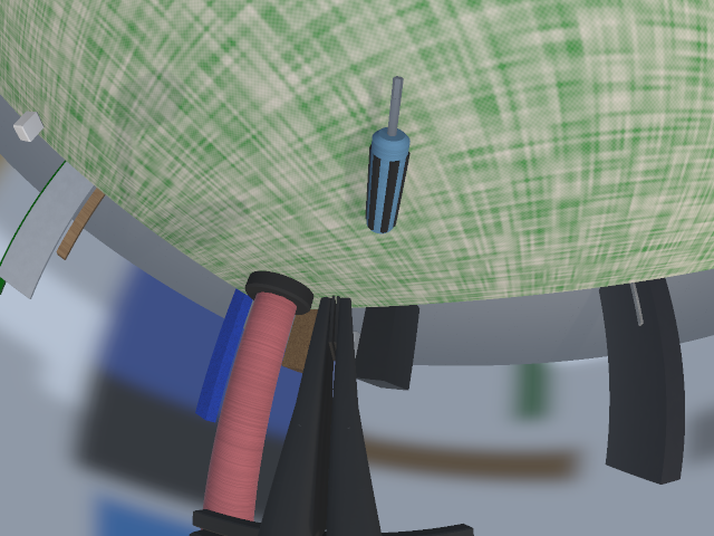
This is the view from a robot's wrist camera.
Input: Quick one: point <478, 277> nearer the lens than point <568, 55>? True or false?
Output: False.
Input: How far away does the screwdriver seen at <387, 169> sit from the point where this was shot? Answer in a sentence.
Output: The screwdriver seen at <387, 169> sits about 13.4 cm away.
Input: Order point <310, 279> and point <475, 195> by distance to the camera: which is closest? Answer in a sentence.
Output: I'd say point <475, 195>.
